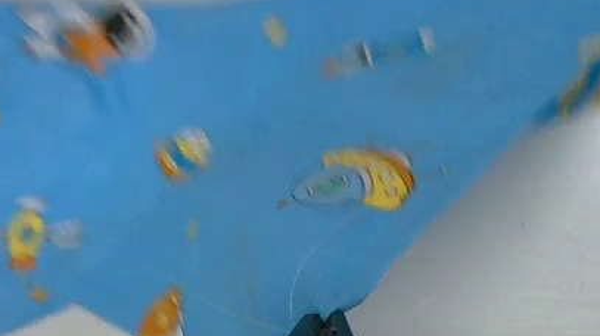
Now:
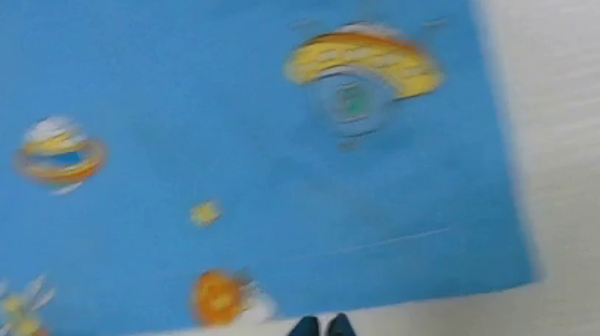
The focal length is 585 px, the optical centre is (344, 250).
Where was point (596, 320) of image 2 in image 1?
out of view
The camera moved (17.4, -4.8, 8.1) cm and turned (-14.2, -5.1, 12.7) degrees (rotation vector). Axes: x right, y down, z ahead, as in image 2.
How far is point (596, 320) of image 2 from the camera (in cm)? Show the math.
In image 1: out of view, so can't triangulate
Estimated depth ≈ 21.3 cm
